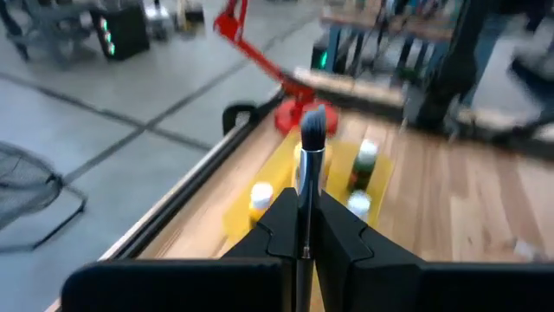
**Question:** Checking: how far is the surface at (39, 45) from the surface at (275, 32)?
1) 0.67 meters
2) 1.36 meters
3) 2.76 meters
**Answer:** 3

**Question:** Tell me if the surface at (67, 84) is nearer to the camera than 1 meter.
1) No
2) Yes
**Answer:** 1

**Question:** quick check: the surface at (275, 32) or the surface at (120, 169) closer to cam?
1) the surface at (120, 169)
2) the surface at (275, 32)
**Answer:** 1

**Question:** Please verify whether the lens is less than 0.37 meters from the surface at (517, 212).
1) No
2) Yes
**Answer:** 1

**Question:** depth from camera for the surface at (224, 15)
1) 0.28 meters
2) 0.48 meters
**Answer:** 2

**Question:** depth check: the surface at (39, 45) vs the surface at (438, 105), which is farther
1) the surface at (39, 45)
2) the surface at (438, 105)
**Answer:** 1

